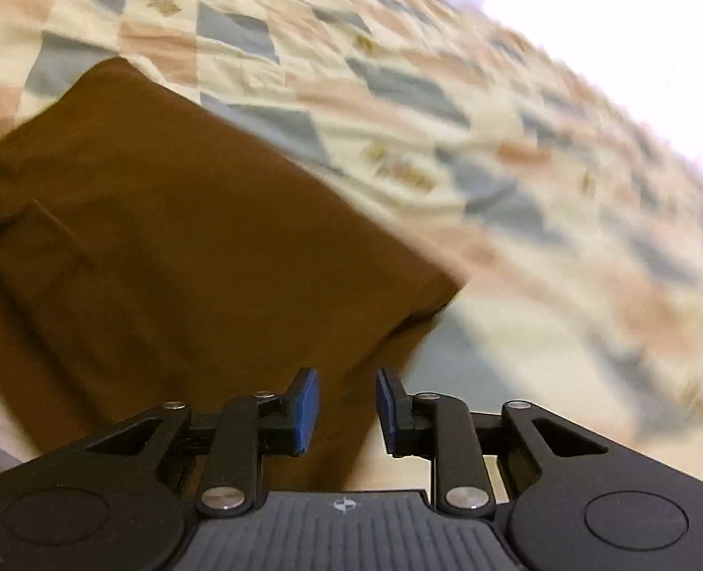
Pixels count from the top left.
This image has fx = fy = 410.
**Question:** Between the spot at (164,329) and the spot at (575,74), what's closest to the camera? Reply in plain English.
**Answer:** That's the spot at (164,329).

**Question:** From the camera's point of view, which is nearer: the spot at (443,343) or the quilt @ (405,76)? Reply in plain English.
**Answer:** Looks like the spot at (443,343).

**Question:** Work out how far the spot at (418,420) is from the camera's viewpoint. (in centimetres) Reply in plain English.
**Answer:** About 9.4 centimetres.

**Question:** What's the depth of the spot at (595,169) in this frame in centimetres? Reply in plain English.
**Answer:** Approximately 58.0 centimetres.

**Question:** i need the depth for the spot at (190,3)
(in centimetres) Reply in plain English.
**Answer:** I'd estimate 50.0 centimetres.

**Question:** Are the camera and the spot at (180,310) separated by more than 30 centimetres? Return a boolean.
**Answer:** false

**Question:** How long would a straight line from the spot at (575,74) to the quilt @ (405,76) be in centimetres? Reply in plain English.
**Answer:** The distance is about 67.4 centimetres.

